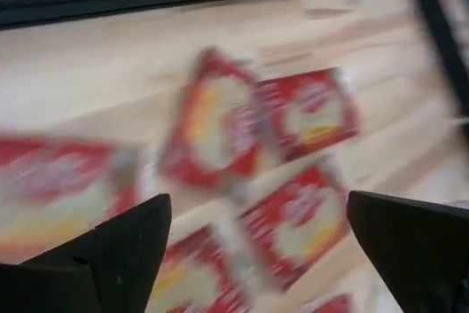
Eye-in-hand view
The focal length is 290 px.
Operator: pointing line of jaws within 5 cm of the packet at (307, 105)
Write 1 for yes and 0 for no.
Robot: 0
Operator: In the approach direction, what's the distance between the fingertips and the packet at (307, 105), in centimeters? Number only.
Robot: 29.9
